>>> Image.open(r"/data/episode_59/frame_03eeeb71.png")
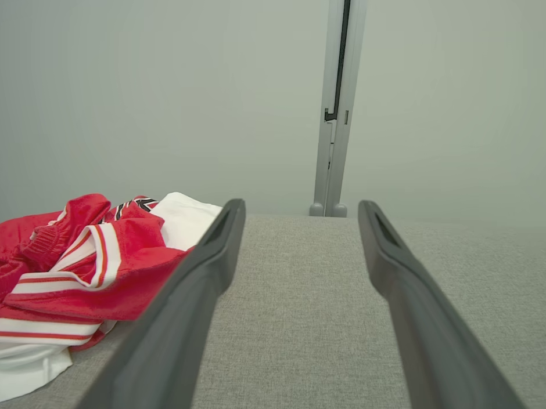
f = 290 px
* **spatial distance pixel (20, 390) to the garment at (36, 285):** 8 cm
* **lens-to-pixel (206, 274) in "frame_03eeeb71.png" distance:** 7 cm
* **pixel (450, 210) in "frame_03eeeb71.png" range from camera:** 79 cm
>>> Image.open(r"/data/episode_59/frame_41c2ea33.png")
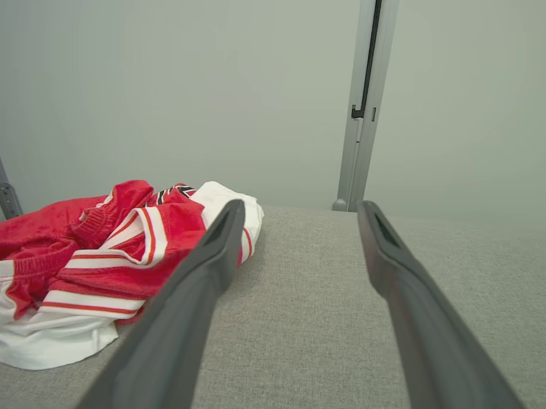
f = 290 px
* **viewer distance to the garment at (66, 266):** 25 cm
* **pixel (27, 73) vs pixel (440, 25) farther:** pixel (27, 73)
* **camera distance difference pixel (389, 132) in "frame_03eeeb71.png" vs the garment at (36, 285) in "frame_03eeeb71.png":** 47 cm
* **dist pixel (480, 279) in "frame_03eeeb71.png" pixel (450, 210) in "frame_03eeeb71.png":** 56 cm
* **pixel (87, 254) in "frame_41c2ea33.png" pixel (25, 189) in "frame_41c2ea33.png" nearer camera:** pixel (87, 254) in "frame_41c2ea33.png"
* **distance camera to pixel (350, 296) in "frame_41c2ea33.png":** 29 cm
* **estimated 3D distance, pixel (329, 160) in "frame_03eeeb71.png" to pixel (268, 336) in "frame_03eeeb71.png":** 56 cm
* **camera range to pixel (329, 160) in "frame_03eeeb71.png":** 75 cm
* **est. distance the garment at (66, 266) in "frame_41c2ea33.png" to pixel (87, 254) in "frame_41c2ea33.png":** 2 cm
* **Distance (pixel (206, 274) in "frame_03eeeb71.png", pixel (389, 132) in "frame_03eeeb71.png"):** 73 cm
